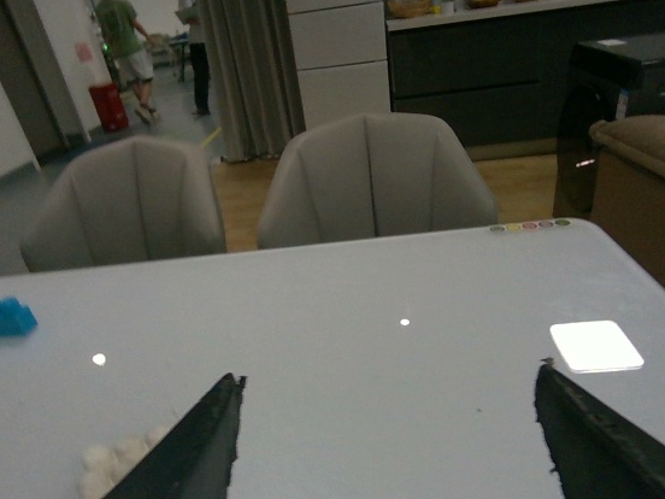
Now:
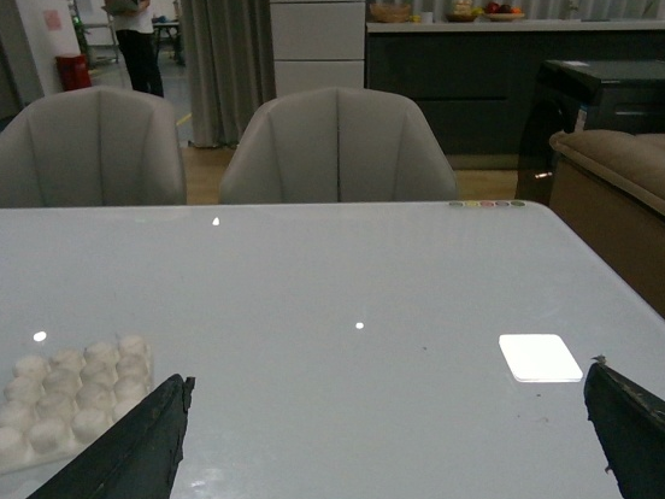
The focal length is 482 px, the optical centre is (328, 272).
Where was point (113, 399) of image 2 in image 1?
hidden
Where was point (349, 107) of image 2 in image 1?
[378, 136]
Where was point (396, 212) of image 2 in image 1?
[436, 242]
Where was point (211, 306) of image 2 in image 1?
[261, 370]
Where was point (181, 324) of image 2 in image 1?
hidden
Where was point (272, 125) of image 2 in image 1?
[303, 162]
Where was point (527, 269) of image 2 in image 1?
[577, 301]
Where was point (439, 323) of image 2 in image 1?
[490, 375]
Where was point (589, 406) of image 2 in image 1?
on the gripper
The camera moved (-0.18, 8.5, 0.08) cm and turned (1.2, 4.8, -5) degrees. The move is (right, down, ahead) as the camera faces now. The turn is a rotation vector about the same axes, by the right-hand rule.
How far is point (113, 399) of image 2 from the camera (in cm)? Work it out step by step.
Same point in image 1: hidden, so can't triangulate
Estimated depth ≈ 42.8 cm
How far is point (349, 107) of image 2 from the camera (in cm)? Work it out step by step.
Same point in image 1: (378, 136)
Lens distortion: small
Without the rotation = (378, 136) rotated by (-1.2, -4.8, 5) degrees = (348, 151)
Parallax in y = 151 - 107 = 44 px
Pixels from centre = 151 - 272 = -121 px
Depth = (focal length × move down - pixels from centre × move ahead) / parallax = (482 × 8.5 - (-121) × 0.08) / 44 = (4097 - (-9.68)) / 44 = 4106.68 / 44 = 93.3 cm
